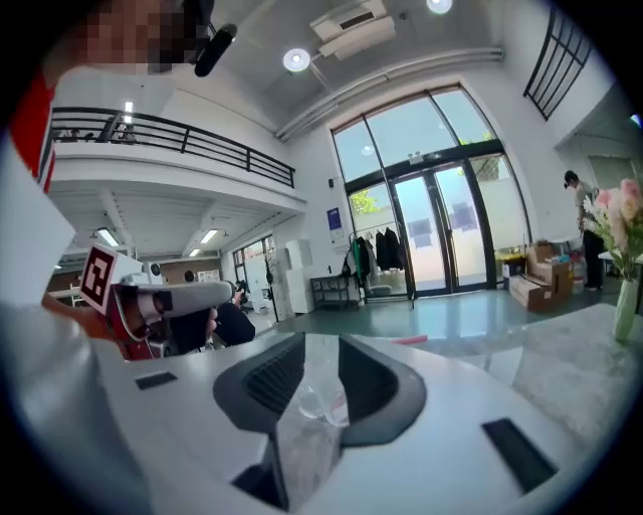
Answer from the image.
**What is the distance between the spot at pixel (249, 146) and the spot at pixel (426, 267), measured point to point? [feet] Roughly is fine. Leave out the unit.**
15

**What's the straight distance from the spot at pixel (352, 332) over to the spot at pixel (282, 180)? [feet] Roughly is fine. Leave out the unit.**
12

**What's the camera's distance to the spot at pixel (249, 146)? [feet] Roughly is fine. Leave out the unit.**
9

